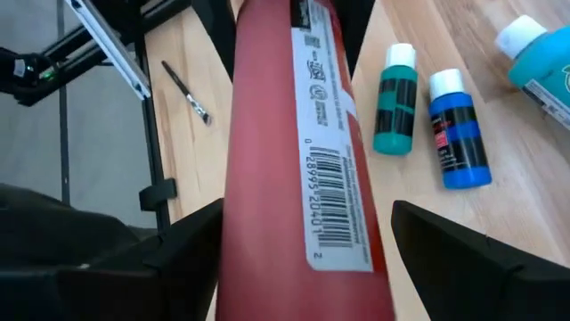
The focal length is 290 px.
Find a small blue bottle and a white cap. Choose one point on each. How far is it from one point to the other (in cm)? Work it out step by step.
Small blue bottle: at (461, 155), depth: about 22.7 cm
White cap: at (525, 29), depth: about 22.0 cm
Difference in the image plane: about 10.6 cm
Depth difference = 22.7 - 22.0 = 0.7 cm
Distance = sqrt(difference in the image plane^2 + depth difference^2) = sqrt(10.6^2 + 0.7^2) = 10.6 cm
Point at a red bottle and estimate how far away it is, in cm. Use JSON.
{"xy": [304, 272], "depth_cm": 6.5}
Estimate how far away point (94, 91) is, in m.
1.717
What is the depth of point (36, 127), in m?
1.926
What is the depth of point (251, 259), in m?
0.070
